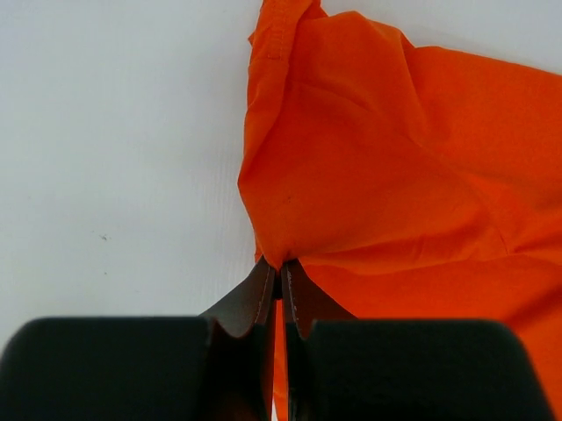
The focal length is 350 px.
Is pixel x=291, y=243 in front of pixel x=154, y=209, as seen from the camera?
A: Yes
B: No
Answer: A
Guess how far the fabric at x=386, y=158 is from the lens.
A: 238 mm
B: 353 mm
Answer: A
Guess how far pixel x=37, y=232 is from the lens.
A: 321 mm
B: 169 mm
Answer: A
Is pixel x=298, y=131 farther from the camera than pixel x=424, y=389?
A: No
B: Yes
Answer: B
